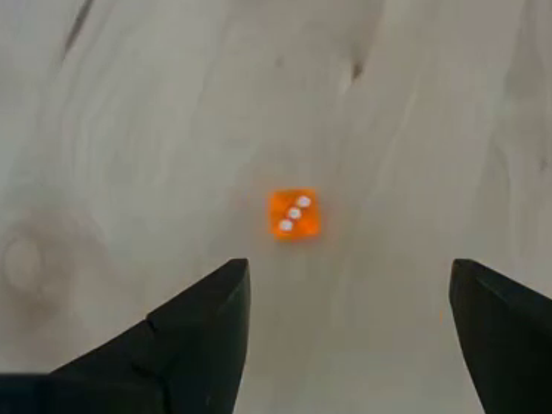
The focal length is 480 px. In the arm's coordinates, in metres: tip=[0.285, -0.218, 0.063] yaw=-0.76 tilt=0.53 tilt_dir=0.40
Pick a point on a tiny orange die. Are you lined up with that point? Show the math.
Tiny orange die: at (293, 215)
Where the gripper would land: (295, 276)
Gap right in the image: about -0.002 m
Gap up in the image: about 0.021 m
Image right, in the arm's axes = (cos(yaw), sin(yaw)) = (cos(-0.76), sin(-0.76)) = (0.725, -0.689)
Image up, in the arm's axes = (-sin(yaw), cos(yaw)) = (0.689, 0.725)
Move = gap right * image right + gap up * image up = -0.002 * (0.725, -0.689) + 0.021 * (0.689, 0.725) = (0.013, 0.017) m
Target = tip + move = (0.285, -0.218) + (0.013, 0.017) = (0.298, -0.201) m
Length of the move = sqrt(0.013^2 + 0.017^2) = 0.021 m
Lined up (within 0.02 m)? 0.021 >= 0.02, so no
